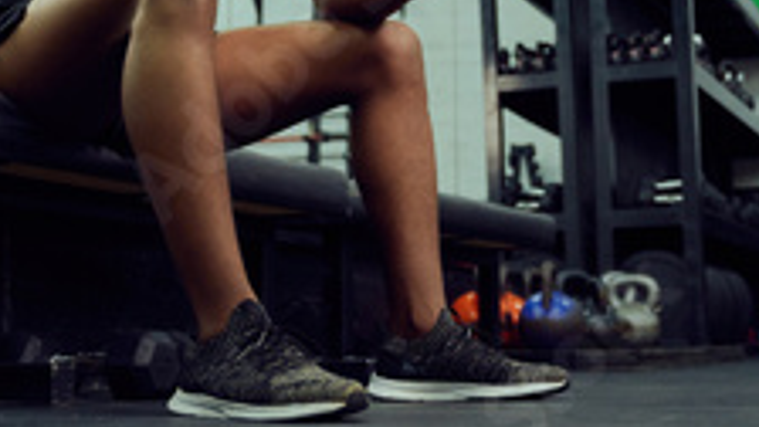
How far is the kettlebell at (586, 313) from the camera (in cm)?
346.8
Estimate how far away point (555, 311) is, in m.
3.38
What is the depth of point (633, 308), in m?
3.70
